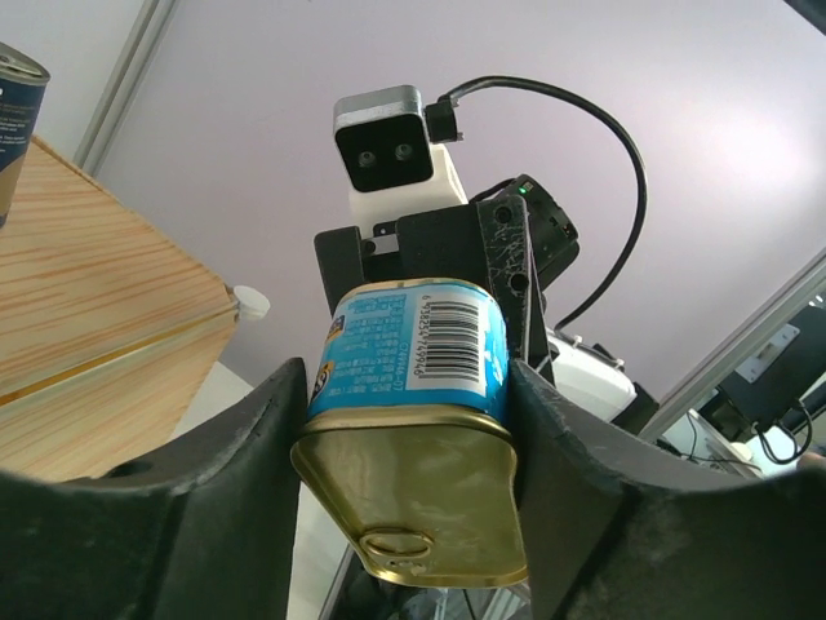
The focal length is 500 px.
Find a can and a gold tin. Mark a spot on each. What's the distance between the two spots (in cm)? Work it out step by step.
Can: pixel (405, 452), depth ≈ 11.3 cm
Gold tin: pixel (414, 478), depth ≈ 12.0 cm
Difference across the image ≈ 0.8 cm
Depth difference = 12.0 - 11.3 = 0.7 cm
Straight-line distance = √(difference across the image² + depth difference²) = √(0.8² + 0.7²) = 1.1 cm
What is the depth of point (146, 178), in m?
0.86
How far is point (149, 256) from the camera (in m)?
0.41
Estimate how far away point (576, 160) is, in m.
0.75
